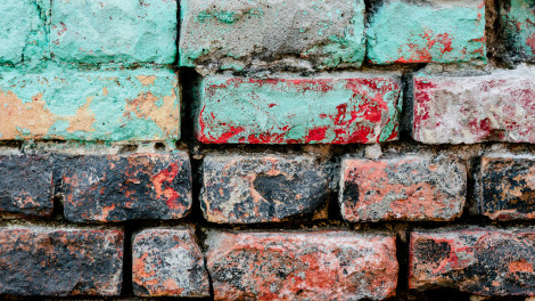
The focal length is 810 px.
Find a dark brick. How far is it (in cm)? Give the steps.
Pixel: (126, 187)
Opposite edges: (64, 189), (191, 184)
Size in the image = √((191 - 64)² + (189 - 184)²) = 127 px
Real size ≈ 13.5 cm
Distance from the camera = focal length · real size / size in the image = 810 · 13.5 / 127 = 86.1 cm
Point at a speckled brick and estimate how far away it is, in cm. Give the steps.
Pixel: (299, 110)
Opposite edges: (199, 112), (400, 107)
Size in the image = √((400 - 199)² + (112 - 107)²) = 201 px
Real size ≈ 21.1 cm
Distance from the camera = focal length · real size / size in the image = 810 · 21.1 / 201 = 85.0 cm
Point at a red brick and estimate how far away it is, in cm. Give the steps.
Pixel: (302, 266)
Opposite edges: (208, 266), (397, 268)
Size in the image = √((397 - 208)² + (268 - 266)²) = 189 px
Real size ≈ 20.0 cm
Distance from the camera = focal length · real size / size in the image = 810 · 20.0 / 189 = 85.7 cm
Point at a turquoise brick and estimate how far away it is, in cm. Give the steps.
Pixel: (114, 26)
Opposite edges: (50, 29), (175, 25)
Size in the image = √((175 - 50)² + (29 - 25)²) = 125 px
Real size ≈ 13.1 cm
Distance from the camera = focal length · real size / size in the image = 810 · 13.1 / 125 = 84.9 cm
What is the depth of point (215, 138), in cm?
85.2
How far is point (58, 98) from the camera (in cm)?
84.8
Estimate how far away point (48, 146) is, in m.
0.86
